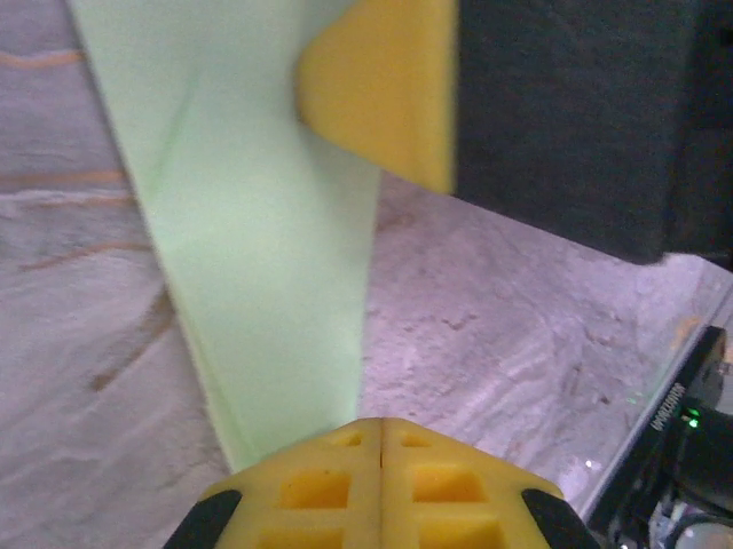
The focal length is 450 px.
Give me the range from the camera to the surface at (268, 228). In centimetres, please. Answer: Close to 9.2 cm.
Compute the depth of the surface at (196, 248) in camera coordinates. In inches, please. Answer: Around 3.3 in.
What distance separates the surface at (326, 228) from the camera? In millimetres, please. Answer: I'd estimate 102 mm.
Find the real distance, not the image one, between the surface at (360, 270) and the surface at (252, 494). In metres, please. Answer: My estimate is 0.059 m.
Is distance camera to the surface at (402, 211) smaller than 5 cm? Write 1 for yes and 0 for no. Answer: 0
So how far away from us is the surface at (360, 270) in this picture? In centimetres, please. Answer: Somewhere near 11.0 cm.
